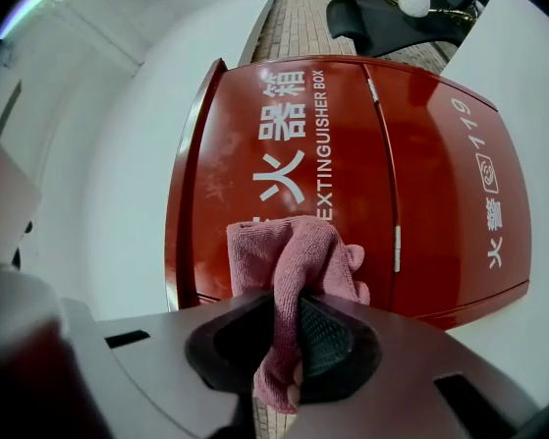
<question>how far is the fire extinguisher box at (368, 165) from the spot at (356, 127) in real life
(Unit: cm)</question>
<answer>3.9 centimetres</answer>
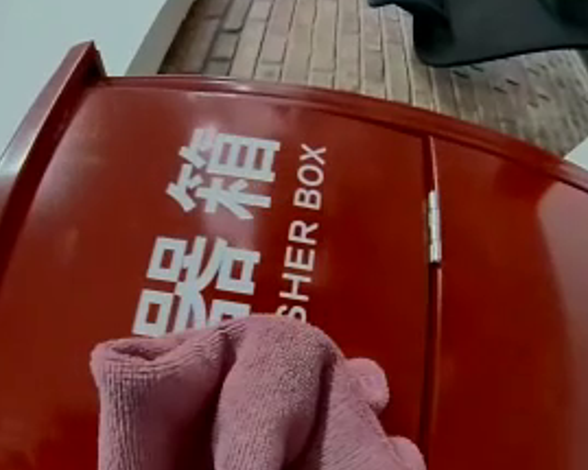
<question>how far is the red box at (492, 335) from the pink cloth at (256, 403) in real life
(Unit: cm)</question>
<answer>10.6 centimetres</answer>
